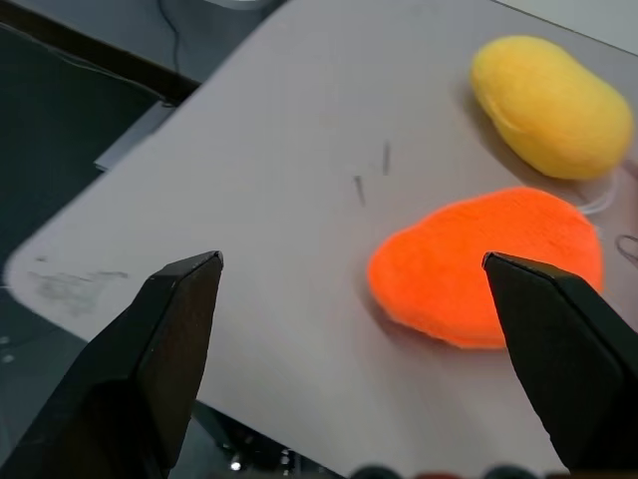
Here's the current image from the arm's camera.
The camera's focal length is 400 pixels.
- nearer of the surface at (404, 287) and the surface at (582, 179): surface at (404, 287)
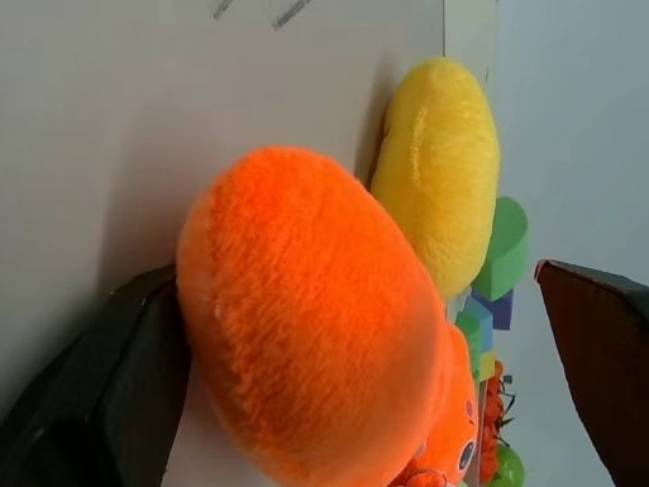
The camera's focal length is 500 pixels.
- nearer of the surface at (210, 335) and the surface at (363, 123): surface at (210, 335)
